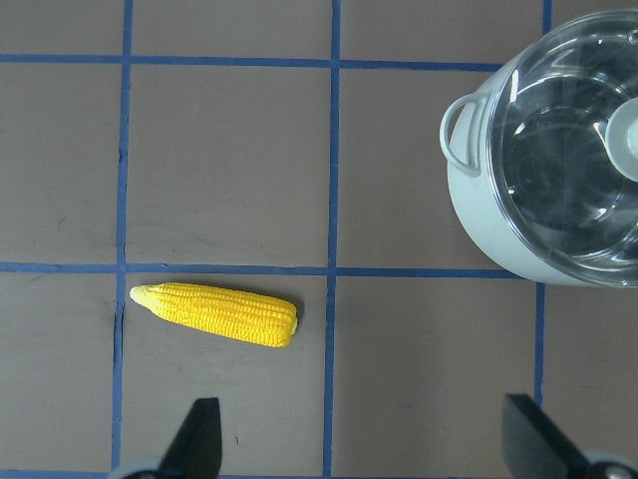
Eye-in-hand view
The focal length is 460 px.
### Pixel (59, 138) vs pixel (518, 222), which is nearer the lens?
Pixel (518, 222).

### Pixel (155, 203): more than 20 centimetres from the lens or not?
Yes.

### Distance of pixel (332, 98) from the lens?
Approx. 53.1 centimetres.

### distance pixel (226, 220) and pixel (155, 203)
Approx. 8.4 centimetres.

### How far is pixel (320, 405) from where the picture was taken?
Approx. 52.5 centimetres.

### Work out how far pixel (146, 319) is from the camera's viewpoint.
Approx. 52.6 centimetres.

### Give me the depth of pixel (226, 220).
Approx. 52.8 centimetres.

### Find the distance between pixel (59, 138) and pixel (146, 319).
Approx. 23.1 centimetres.

